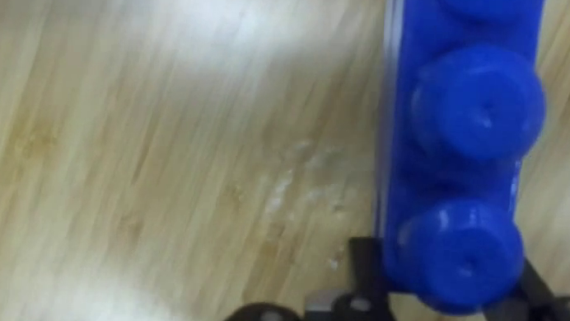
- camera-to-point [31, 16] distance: 22.5cm
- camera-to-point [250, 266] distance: 23.2cm
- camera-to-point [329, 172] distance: 22.5cm
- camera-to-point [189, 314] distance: 23.7cm
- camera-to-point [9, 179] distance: 23.4cm
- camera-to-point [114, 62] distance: 22.5cm
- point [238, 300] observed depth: 23.4cm
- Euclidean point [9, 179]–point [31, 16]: 6.0cm
